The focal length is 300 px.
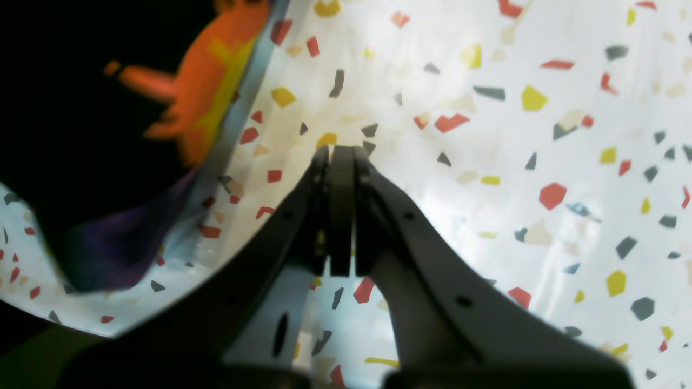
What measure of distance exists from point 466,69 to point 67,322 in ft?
0.979

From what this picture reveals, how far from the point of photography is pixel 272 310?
6.3cm

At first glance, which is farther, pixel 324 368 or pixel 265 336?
pixel 324 368

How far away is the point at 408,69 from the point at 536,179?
0.279 ft

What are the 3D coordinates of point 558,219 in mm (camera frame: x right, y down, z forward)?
(109, 13, 152)

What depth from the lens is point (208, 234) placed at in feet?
0.588

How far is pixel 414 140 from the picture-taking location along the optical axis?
0.506 feet

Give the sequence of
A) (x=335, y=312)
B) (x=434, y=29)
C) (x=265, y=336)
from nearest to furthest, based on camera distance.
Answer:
(x=265, y=336) → (x=434, y=29) → (x=335, y=312)

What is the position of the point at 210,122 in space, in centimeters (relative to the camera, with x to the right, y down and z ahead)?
(-7.4, -3.9, 16.2)

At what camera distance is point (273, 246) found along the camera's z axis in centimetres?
7.1

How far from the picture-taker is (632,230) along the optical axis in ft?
0.488

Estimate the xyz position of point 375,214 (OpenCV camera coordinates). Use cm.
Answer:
(0.9, 0.6, 8.7)

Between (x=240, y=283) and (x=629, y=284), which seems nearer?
(x=240, y=283)

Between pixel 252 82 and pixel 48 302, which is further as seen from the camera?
pixel 48 302

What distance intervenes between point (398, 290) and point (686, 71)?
17.4 cm

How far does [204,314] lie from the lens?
0.053 metres

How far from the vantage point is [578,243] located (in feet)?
0.501

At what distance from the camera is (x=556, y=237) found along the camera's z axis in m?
0.154

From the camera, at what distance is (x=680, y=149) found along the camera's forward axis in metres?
0.139

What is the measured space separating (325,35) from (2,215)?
24.5 cm

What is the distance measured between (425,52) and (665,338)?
0.654ft

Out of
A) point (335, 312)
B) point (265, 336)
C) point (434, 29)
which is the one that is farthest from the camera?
point (335, 312)

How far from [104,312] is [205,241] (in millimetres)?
93
